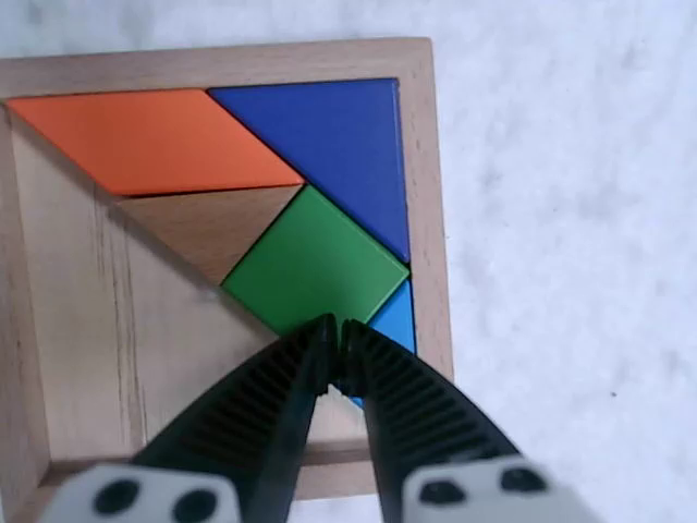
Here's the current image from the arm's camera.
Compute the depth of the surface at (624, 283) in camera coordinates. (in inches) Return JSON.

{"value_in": 5.8}

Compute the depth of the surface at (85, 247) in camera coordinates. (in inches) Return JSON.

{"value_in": 5.3}

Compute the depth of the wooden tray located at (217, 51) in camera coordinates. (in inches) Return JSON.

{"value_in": 5.1}

